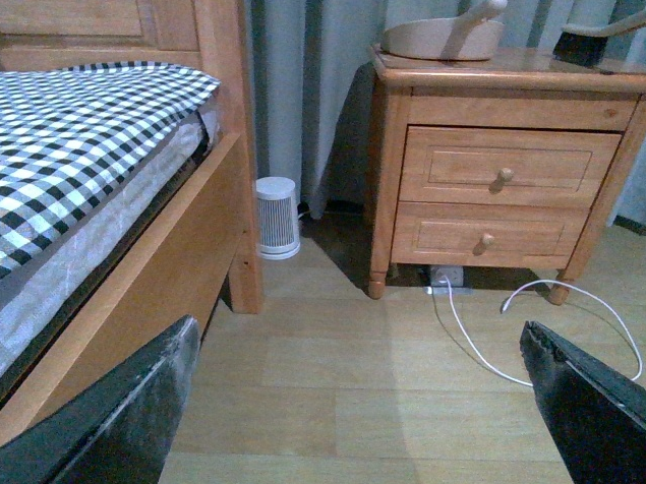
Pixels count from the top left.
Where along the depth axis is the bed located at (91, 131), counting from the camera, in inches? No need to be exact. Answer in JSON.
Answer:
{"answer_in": 14}
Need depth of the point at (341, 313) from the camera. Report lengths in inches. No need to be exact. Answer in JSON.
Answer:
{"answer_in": 35}
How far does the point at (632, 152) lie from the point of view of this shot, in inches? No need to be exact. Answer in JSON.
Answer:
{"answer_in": 28}
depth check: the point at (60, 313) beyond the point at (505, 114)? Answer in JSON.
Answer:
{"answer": false}
